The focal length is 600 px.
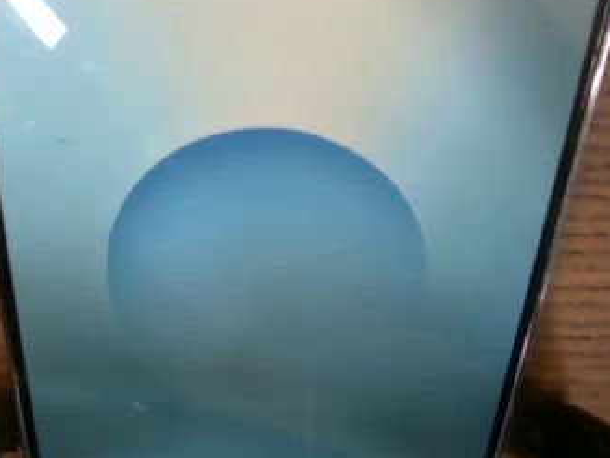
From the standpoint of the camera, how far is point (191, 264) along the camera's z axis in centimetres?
7.6

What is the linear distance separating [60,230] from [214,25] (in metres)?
0.03

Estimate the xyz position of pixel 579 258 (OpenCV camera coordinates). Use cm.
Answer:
(3.9, 0.4, 8.8)

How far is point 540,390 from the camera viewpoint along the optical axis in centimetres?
9.8

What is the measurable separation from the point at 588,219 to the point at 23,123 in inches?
2.98

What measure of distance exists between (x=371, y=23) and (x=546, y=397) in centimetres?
6.7

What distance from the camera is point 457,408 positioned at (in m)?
0.09

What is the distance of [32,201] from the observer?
0.07 m

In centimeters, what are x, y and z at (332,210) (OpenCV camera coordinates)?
(0.3, -0.2, 7.4)

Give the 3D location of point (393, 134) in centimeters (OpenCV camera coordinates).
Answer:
(1.0, -1.1, 7.1)

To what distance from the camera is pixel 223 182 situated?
72 millimetres

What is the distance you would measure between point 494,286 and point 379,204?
0.065ft

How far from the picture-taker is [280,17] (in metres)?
0.07

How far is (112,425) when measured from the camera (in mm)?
87

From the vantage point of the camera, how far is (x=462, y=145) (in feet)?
0.24

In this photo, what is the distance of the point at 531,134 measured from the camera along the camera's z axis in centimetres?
7.2

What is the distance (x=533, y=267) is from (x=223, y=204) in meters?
0.04

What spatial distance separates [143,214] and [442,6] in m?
0.04
